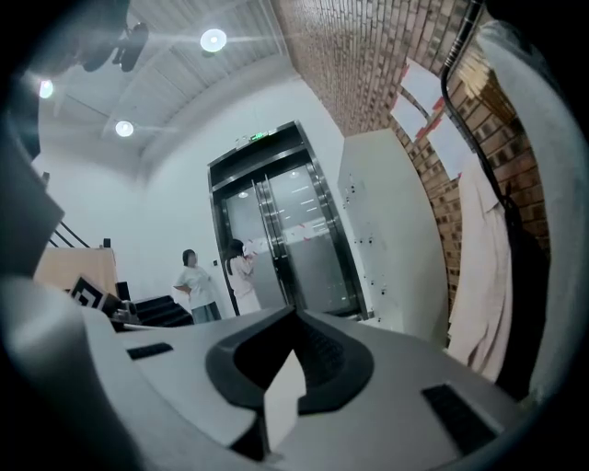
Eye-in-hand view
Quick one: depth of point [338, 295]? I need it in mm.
1902 millimetres.
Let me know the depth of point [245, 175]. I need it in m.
2.180 metres.
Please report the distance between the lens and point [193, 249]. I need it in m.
2.313 metres.
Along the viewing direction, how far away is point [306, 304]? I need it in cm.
199.6 centimetres.
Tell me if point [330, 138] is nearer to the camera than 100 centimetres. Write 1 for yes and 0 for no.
0
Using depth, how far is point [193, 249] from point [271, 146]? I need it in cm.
244.3 centimetres.
